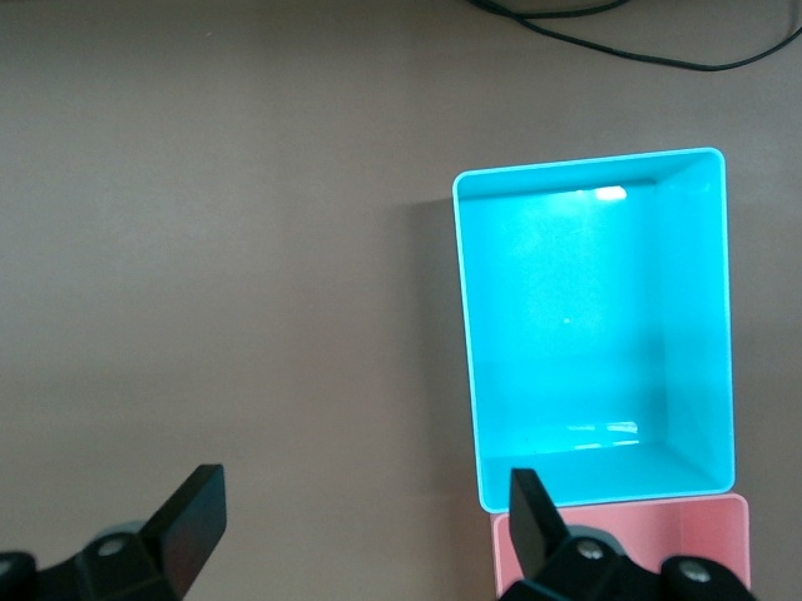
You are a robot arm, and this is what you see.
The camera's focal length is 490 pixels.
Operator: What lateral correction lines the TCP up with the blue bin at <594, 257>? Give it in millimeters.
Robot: 221 to the right
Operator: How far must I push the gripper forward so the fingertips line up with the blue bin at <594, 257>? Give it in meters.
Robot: 0.370
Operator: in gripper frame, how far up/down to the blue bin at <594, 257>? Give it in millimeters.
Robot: 66 up
